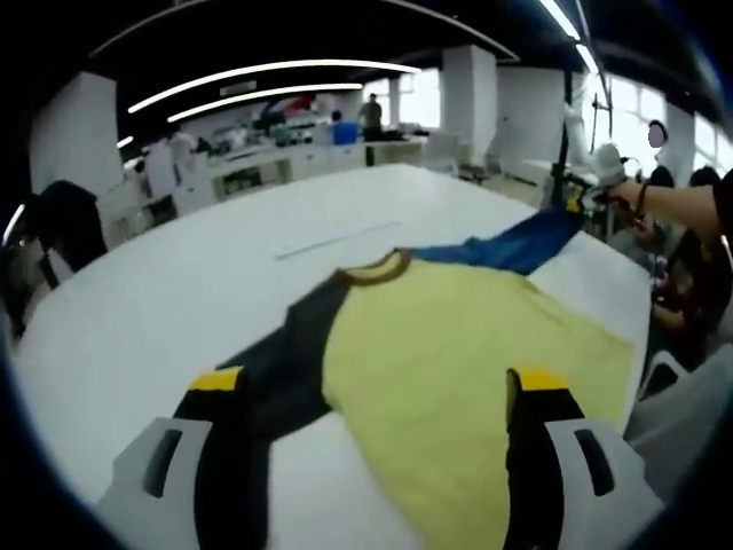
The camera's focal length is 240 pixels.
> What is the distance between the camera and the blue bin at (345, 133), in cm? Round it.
238 centimetres
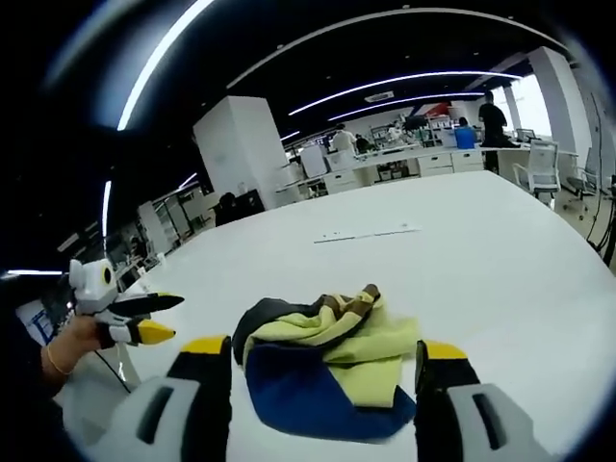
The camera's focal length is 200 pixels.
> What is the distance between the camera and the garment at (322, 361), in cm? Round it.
21 centimetres
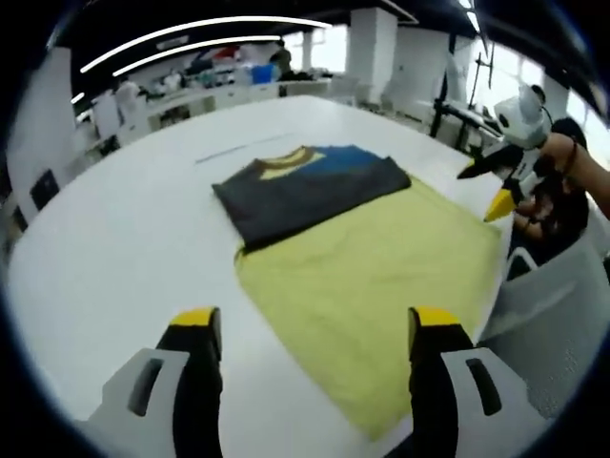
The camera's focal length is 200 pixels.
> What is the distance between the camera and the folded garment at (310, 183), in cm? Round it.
32 centimetres
